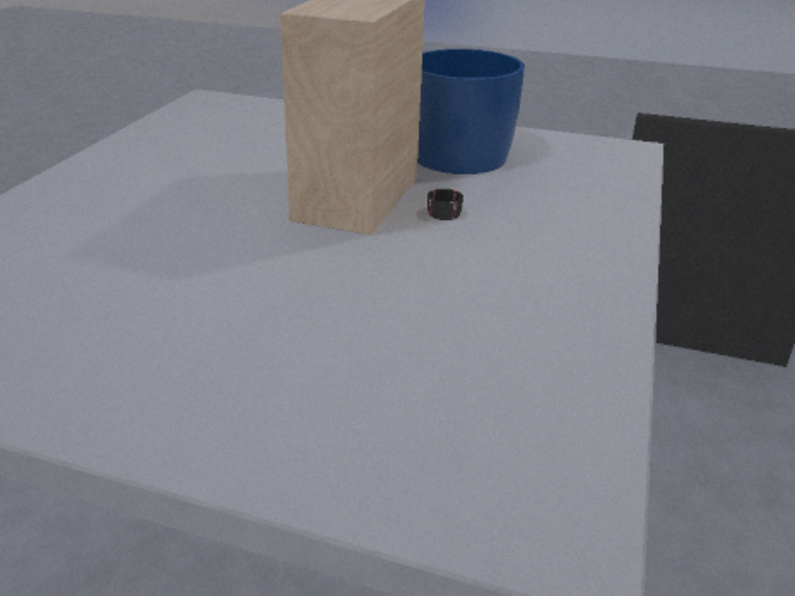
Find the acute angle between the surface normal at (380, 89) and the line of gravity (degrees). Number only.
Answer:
90
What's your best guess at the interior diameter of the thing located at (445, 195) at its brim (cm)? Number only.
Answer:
3
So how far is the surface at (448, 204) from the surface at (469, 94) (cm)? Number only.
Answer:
14
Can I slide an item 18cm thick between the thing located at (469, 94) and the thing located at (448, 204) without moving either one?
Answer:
No
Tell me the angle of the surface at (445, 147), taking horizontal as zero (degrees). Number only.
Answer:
82
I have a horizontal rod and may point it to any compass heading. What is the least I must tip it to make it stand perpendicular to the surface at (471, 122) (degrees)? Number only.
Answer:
3
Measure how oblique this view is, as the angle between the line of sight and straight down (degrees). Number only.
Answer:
58
